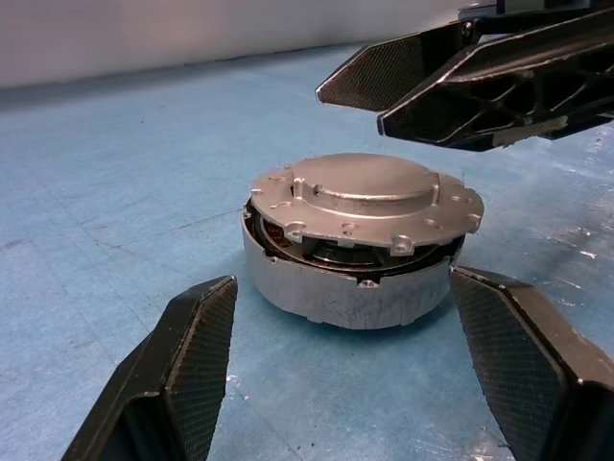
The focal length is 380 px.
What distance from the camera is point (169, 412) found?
0.063 m

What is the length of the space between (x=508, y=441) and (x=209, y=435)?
6.2 cm

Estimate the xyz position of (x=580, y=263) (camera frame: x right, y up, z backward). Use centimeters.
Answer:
(12.8, -1.4, -17.8)

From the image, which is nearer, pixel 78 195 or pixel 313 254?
pixel 313 254

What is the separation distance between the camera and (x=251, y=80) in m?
0.459

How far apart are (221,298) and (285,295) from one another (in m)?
0.042

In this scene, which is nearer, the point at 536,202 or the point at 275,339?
the point at 275,339

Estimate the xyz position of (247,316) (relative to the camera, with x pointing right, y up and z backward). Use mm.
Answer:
(-23, -32, -147)

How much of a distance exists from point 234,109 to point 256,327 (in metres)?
0.271

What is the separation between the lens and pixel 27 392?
11.9cm

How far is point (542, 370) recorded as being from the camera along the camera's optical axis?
0.065m

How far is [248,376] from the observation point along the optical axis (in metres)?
0.126

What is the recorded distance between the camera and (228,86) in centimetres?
43.2

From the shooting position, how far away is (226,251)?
0.602ft

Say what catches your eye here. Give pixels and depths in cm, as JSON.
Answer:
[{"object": "grey lid", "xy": [370, 197], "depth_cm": 13.3}, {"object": "silver motor housing", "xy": [346, 282], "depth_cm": 12.3}]

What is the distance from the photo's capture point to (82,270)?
0.552ft

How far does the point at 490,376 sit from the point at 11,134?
1.212ft

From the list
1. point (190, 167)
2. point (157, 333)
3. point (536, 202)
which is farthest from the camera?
point (190, 167)
